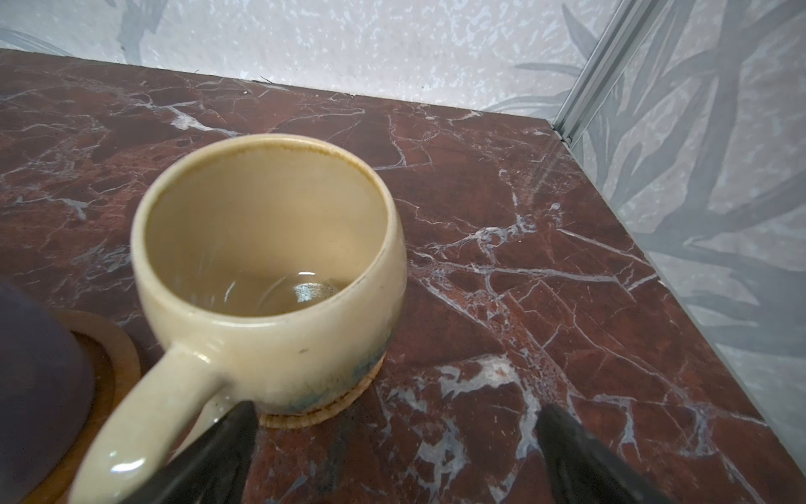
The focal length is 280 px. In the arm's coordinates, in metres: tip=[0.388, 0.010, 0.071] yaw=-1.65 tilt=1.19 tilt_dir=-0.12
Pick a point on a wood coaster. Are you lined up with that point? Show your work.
Wood coaster: pixel (107, 345)
Going straight down, the gripper lands at: (374, 450)
Offset right in the picture ≈ -0.137 m
Offset up in the picture ≈ 0.038 m
Picture right, in the arm's axes = (cos(yaw), sin(yaw)) = (cos(-1.65), sin(-1.65)) = (-0.079, -0.997)
Picture up, in the arm's axes = (-sin(yaw), cos(yaw)) = (0.997, -0.079)
Move = offset right * picture right + offset up * picture up = -0.137 * (-0.079, -0.997) + 0.038 * (0.997, -0.079) = (0.049, 0.134) m
Target = tip + move = (0.388, 0.010) + (0.049, 0.134) = (0.437, 0.144) m
Length of the move = sqrt(0.049^2 + 0.134^2) = 0.143 m
Lined up (within 0.02 m)? 0.143 >= 0.02, so no
